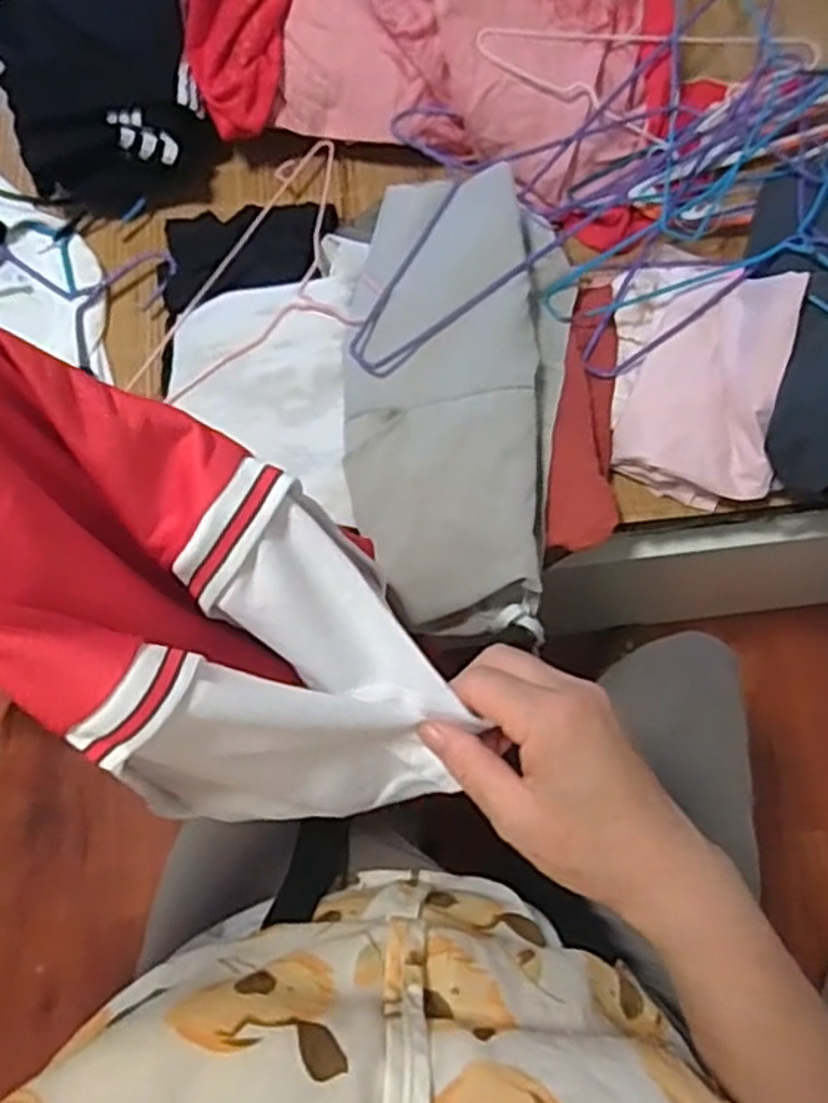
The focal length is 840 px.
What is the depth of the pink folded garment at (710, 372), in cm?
70.6
